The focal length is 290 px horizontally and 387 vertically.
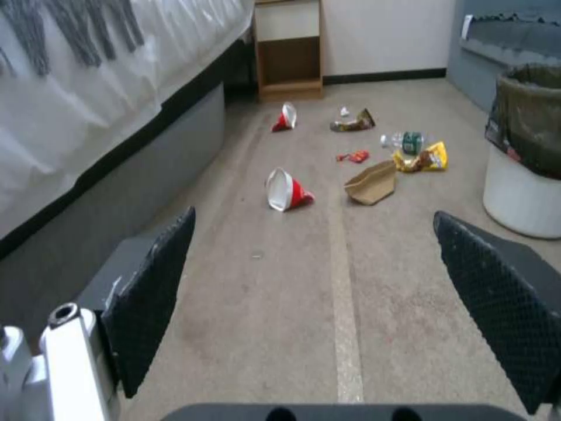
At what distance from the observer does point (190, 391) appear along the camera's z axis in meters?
0.453

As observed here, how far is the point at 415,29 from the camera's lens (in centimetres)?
175.9

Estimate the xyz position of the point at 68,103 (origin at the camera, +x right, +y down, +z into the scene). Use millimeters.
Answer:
(-353, -138, 469)

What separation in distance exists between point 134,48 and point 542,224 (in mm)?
957

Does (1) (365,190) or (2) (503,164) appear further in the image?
(1) (365,190)

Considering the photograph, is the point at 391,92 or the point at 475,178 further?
the point at 391,92

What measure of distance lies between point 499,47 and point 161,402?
1.491 metres

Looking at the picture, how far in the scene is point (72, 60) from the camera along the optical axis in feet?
1.562

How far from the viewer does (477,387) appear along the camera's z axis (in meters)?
0.422

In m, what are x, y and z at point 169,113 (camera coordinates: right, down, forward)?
(-0.336, -0.227, 0.864)

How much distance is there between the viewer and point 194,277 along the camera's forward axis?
2.117 ft

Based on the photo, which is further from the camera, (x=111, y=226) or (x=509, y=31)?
(x=509, y=31)

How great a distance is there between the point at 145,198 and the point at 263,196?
0.342 m

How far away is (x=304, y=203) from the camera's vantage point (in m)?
0.853

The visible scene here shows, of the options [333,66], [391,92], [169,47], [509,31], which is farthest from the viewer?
[333,66]

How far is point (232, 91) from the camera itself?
197.3 cm

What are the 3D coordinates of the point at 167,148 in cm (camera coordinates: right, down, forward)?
(-35.0, -15.1, 88.1)

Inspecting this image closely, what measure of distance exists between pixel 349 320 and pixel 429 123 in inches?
39.61

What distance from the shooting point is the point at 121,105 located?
0.588m

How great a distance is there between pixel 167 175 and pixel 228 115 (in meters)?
0.771

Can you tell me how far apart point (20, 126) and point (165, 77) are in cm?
39.7

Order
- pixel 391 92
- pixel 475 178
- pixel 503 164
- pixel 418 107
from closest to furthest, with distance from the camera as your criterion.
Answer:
pixel 503 164 → pixel 475 178 → pixel 418 107 → pixel 391 92

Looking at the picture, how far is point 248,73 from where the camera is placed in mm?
1914
